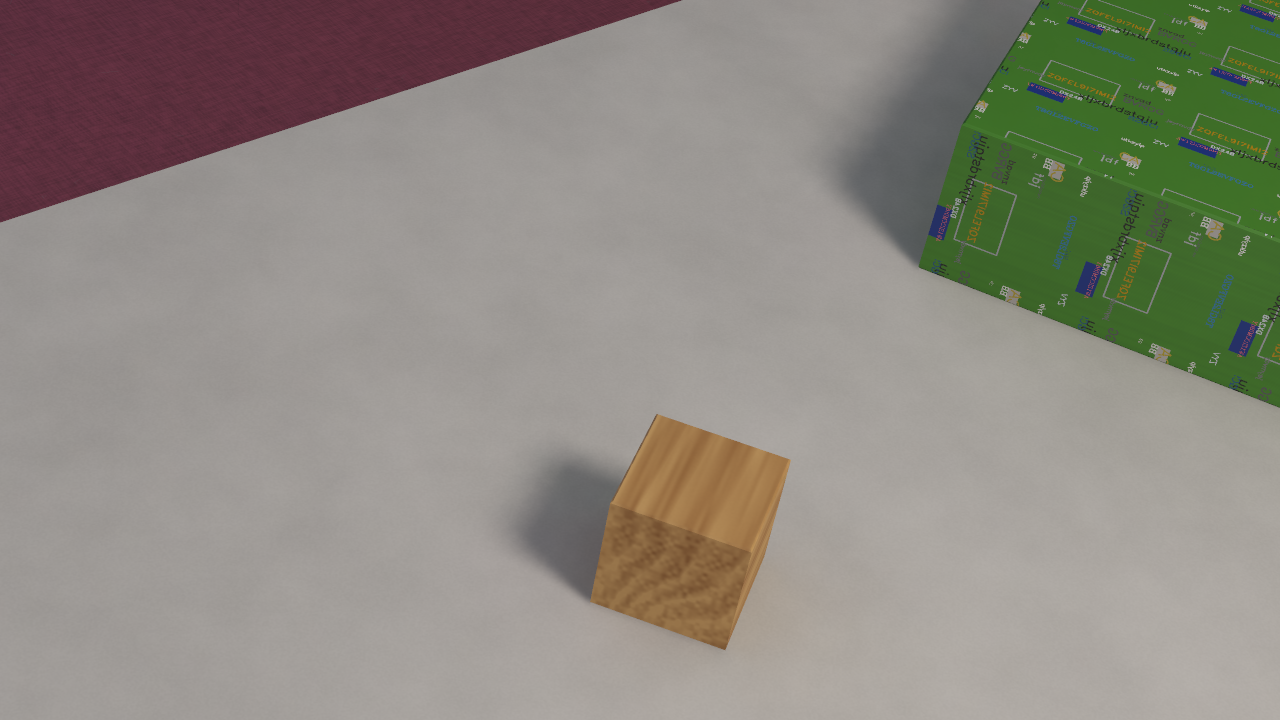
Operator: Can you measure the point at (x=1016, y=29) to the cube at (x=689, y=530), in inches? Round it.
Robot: 15 inches
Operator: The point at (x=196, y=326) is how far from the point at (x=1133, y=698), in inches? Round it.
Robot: 12 inches
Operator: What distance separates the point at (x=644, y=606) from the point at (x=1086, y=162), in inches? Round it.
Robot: 8 inches
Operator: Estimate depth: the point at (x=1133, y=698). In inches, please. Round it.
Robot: 22 inches
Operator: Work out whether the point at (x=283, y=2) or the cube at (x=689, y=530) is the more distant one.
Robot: The point at (x=283, y=2)
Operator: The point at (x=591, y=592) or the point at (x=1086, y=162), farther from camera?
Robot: The point at (x=1086, y=162)
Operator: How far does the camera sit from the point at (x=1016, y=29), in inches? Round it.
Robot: 33 inches
